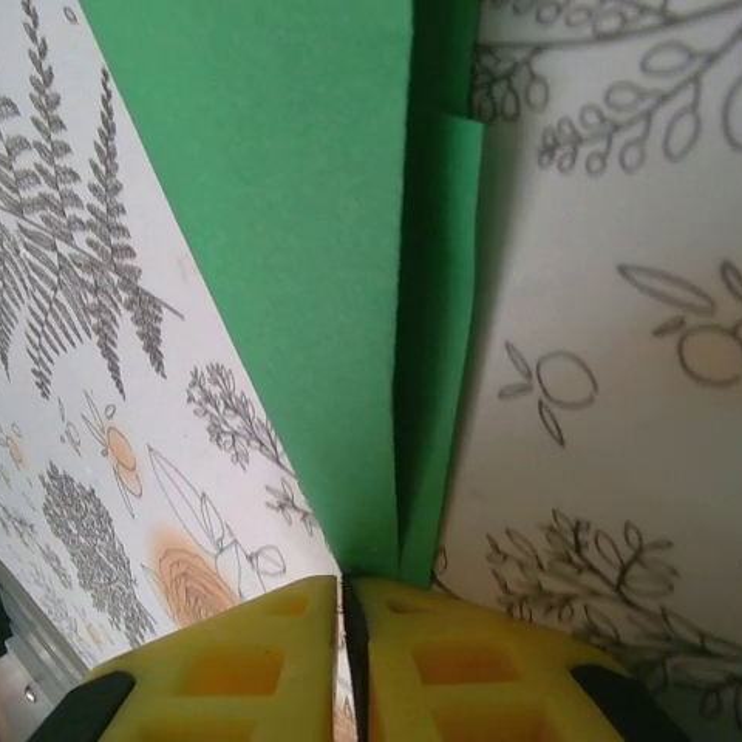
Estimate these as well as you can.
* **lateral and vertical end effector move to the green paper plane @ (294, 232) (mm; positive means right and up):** (-7, +57)
